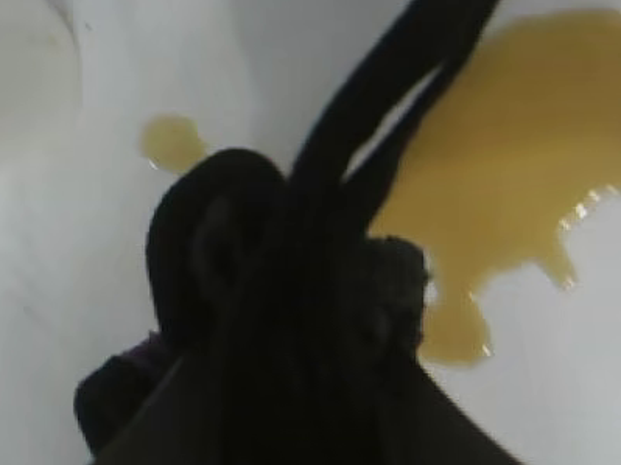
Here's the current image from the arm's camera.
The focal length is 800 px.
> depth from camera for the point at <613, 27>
The camera is 0.170 m from the point at <613, 27>.
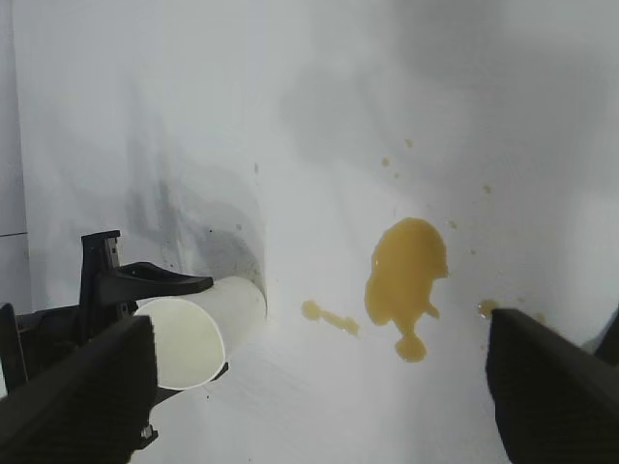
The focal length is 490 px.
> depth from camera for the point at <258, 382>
The camera is 0.400 m from the point at <258, 382>.
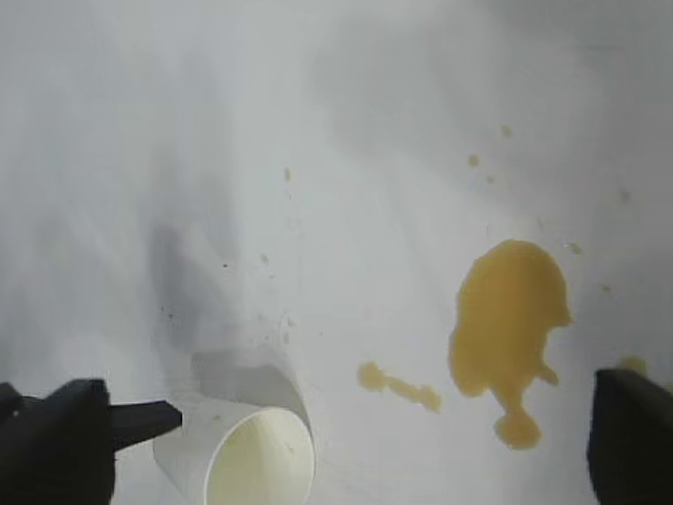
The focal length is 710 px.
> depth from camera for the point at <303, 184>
The camera is 0.366 m from the point at <303, 184>.
